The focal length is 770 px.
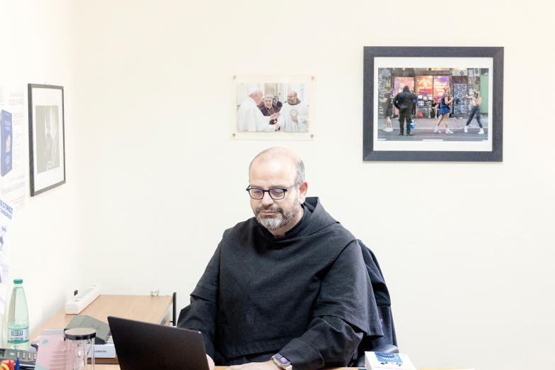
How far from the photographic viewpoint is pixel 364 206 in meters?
3.59

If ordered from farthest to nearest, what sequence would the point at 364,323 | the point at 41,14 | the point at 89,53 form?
1. the point at 89,53
2. the point at 41,14
3. the point at 364,323

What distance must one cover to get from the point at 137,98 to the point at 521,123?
1.77m

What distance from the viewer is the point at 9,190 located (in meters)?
2.52

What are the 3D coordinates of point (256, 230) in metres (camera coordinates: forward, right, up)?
(2.73, -0.08, -0.16)

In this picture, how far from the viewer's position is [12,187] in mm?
2549

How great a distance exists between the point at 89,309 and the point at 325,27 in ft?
5.36

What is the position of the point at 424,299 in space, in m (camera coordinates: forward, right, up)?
(3.63, 0.68, -0.53)

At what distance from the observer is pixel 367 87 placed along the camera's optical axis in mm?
3527

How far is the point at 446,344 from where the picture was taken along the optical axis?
3647 mm

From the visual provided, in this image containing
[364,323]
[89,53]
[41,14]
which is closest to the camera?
[364,323]

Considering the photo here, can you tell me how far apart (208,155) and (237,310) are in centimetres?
112

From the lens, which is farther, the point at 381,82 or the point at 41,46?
the point at 381,82

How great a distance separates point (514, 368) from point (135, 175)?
6.49 ft

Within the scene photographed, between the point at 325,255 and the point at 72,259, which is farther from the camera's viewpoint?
the point at 72,259

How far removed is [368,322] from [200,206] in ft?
4.31

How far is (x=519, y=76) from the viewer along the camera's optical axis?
11.7ft

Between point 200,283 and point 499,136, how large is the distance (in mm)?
1638

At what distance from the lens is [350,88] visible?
11.7 feet

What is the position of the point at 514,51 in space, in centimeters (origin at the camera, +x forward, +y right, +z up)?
(356, 108, 61)

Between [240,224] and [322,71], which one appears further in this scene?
[322,71]

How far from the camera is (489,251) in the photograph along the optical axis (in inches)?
142

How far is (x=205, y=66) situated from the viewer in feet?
11.6
